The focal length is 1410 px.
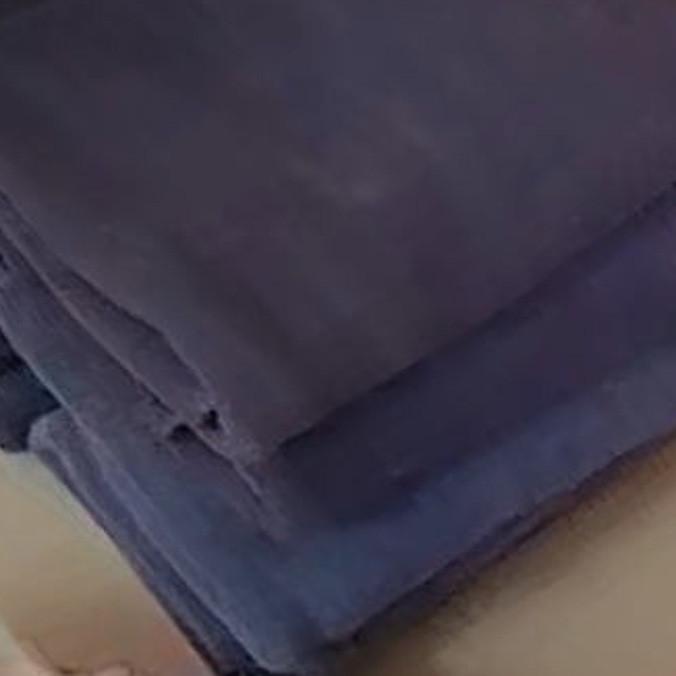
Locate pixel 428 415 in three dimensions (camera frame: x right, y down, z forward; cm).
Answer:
(2.0, 1.7, 30.6)

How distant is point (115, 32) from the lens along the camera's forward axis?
0.328 metres

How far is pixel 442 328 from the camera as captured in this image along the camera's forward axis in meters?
0.304

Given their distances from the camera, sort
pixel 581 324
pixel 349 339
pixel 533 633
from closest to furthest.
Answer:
pixel 349 339 < pixel 581 324 < pixel 533 633

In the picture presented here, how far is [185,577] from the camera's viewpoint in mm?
348

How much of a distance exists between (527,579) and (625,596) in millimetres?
36

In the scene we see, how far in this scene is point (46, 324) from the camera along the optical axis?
35.5 centimetres

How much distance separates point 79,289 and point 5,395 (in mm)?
126

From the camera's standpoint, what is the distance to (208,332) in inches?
11.35

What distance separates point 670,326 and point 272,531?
0.111 m

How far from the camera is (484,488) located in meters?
0.325

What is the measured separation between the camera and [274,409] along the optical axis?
28.3 centimetres

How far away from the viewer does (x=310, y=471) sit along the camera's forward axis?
11.67 inches

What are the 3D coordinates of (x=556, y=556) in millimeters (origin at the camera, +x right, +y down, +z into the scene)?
(62, 62, 393)

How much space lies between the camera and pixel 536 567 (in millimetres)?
389

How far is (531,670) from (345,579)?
95 mm

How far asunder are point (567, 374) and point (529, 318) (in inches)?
0.83

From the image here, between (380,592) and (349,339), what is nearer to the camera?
(349,339)

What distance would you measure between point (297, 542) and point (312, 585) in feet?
0.050

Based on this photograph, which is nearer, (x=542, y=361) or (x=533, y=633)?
(x=542, y=361)

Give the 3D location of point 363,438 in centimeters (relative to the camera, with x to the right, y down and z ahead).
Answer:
(0.6, 2.1, 29.9)

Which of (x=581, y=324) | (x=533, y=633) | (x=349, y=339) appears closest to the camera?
(x=349, y=339)
